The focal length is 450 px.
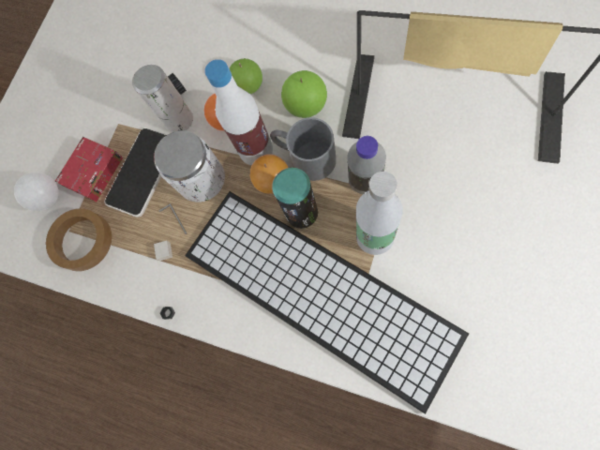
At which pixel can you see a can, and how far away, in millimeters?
(295, 197), 609 millimeters

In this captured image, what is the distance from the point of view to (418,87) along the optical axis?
30.77 inches

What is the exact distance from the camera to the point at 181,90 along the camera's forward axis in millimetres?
815

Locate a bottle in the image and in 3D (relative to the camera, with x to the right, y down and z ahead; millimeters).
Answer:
[365, 162], at (93, -89, 643)

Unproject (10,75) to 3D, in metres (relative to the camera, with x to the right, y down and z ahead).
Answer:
(-1.300, -0.672, 2.030)

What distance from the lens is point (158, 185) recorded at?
790 millimetres

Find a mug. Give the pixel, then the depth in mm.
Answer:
[309, 146], 770 mm

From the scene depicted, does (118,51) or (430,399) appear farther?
(118,51)

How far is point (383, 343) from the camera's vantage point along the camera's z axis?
0.655 m

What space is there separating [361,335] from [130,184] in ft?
1.533

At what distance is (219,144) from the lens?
798 mm

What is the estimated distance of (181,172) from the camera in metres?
0.671

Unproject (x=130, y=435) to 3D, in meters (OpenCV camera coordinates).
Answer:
(-0.577, 0.717, 1.538)

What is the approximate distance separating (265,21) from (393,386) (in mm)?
684

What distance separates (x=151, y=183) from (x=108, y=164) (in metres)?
0.082

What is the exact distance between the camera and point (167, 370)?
1583mm

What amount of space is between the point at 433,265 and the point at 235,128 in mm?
363

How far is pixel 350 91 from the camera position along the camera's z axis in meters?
0.796

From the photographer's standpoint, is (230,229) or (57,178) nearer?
(230,229)

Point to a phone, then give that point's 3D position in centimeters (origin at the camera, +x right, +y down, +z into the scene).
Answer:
[137, 176], at (-28.5, -8.5, 79.0)
